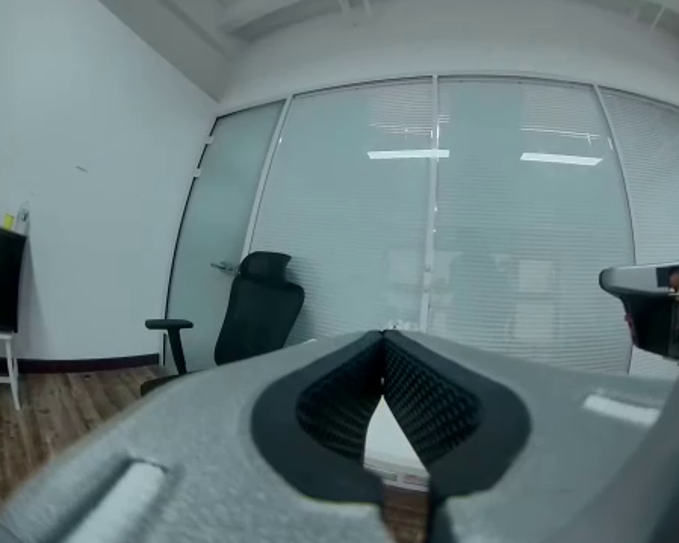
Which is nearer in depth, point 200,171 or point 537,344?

Point 537,344

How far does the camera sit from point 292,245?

133.6 centimetres

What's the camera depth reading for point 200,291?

165.0 centimetres

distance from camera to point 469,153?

94.6 centimetres

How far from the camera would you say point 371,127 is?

117.5 centimetres

